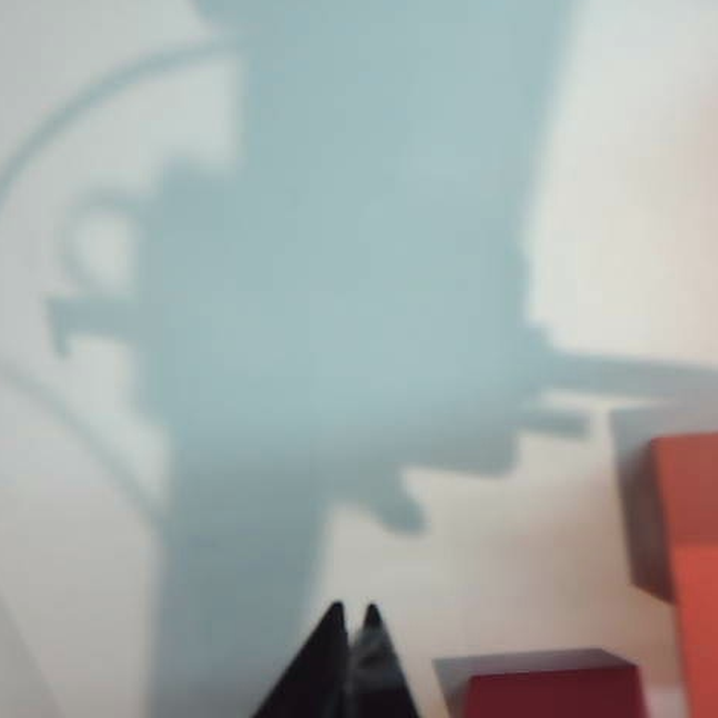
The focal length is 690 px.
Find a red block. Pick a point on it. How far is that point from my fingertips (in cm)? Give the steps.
Where the fingertips would meet: pixel (352, 631), depth ≈ 9.5 cm
Red block: pixel (601, 691), depth ≈ 19.5 cm
Forward = object depth - fingertip depth = 19.5 - 9.5 = 10.0 cm
Right of the fingertips ≈ 6.0 cm
Down from the fingertips ≈ 5.7 cm
Distance = √(forward² + right² + down²) = √(10.0² + 6.0² + 5.7²) = 13.0 cm
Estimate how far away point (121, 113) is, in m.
0.177
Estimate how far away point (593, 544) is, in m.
0.189
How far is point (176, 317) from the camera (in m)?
0.195
